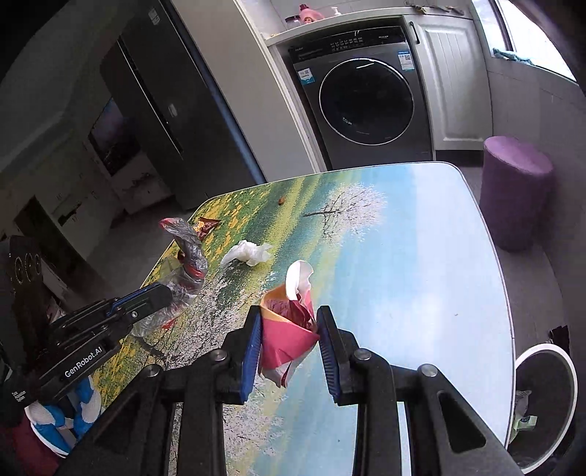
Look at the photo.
Prompt: distance camera the point at <230, 364>
Response: ~7.3 cm

Prompt: I'd like to know which is nearer the camera: the point at <420, 322> or the point at <436, 179>.
Response: the point at <420, 322>

Prompt: am i right that the point at <262, 415> is further from camera than the point at <330, 336>
Response: yep

